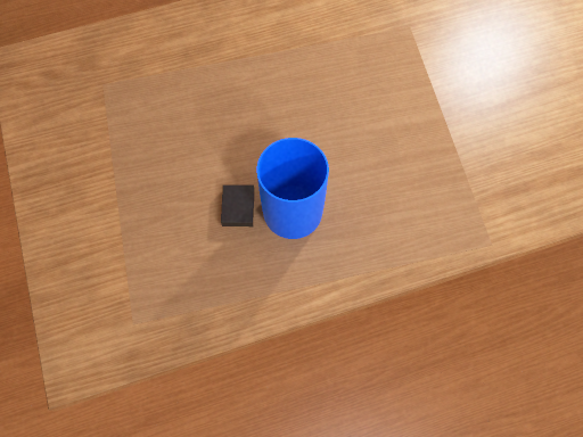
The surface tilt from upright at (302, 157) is 0°.
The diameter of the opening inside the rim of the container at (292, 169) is 94 mm.
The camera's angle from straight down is 22°.
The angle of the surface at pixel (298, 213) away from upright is 0°.
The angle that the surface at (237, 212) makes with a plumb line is 90°.
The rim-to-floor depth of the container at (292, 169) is 148 mm.
